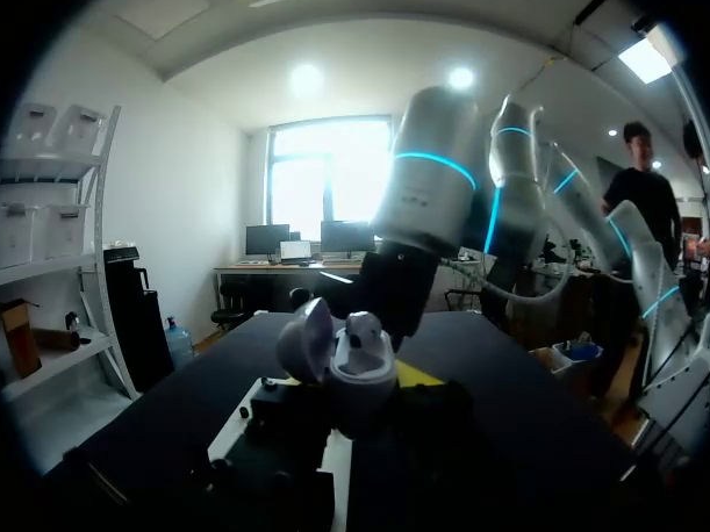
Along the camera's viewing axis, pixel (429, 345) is 47.5 cm out.
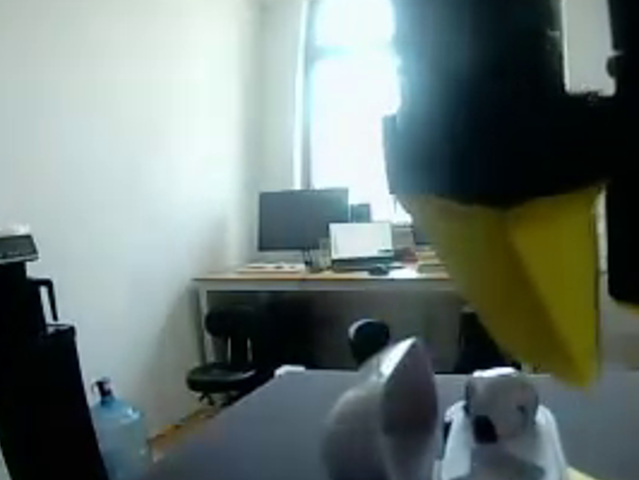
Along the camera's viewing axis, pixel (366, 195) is 316.0 cm out.
